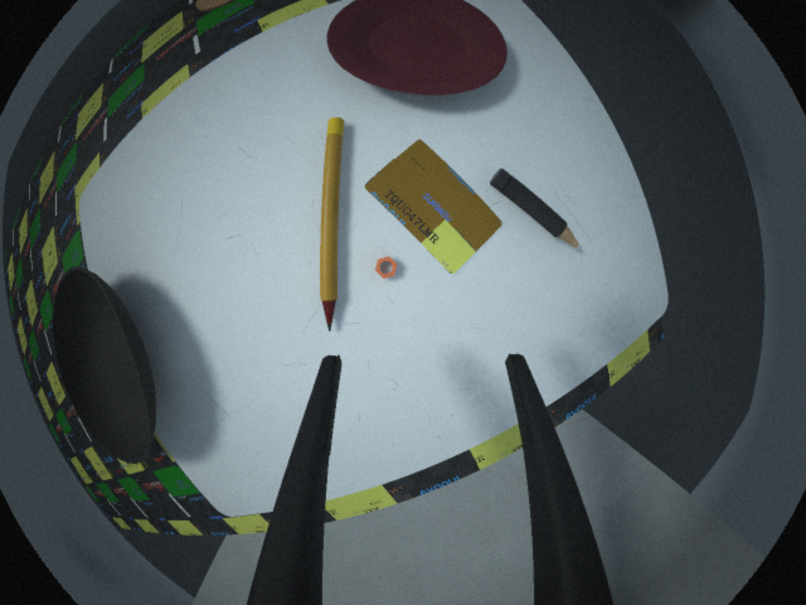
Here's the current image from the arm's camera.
Question: So if I just push forward from here, do I pass within 4cm of the nut?
Answer: yes

Question: How far is it, along the gripper's heading, from the fingertips to the marker @ (330, 218)? (in cm) Round it. Leave out the unit.
Answer: 9

Question: What is the distance between the camera and the marker @ (533, 206)? (in cm) Round it. Leave out the unit.
Answer: 17

